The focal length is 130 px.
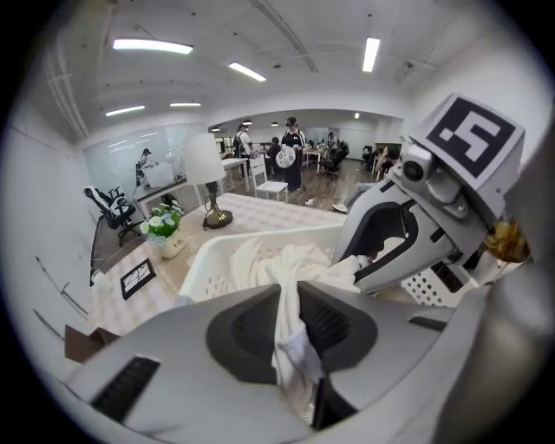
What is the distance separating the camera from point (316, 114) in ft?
12.380

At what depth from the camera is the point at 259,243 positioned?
0.173 metres

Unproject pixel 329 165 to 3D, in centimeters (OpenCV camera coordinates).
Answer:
(131.5, -161.7, 377.1)

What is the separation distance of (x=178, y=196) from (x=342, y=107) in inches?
189.75

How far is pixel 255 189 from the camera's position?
6.148 feet

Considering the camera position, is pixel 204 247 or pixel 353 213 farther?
pixel 204 247

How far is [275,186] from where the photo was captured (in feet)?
6.321

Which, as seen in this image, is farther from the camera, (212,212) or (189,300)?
(212,212)

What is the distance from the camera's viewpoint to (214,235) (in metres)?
0.493

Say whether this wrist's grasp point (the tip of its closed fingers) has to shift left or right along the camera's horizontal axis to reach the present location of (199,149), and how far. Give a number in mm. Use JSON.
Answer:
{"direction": "left", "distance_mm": 323}

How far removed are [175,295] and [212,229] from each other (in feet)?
1.010

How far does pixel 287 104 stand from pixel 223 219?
15.261 feet

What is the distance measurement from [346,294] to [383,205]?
0.089m

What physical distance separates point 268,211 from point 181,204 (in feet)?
8.454

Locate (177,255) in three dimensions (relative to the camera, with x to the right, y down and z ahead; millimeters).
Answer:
(-408, 141, 391)

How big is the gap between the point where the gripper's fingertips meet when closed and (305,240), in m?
0.082

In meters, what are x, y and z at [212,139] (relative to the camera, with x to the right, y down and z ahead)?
(-0.285, -0.301, 0.417)

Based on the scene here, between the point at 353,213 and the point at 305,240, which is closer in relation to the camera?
the point at 353,213

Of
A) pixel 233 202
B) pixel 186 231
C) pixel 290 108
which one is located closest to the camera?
pixel 186 231

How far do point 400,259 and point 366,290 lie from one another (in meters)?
0.037

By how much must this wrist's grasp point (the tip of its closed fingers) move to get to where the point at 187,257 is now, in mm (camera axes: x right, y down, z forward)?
(-361, 91, 276)

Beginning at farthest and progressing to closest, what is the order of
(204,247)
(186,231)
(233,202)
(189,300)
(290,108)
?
(290,108) > (233,202) > (186,231) > (204,247) > (189,300)

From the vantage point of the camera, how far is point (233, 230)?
0.523 m

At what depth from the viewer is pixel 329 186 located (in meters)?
3.301

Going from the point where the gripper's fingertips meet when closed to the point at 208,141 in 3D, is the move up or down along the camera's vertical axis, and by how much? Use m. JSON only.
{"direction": "up", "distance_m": 0.335}

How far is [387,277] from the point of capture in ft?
0.266

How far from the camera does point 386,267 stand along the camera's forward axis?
84 millimetres
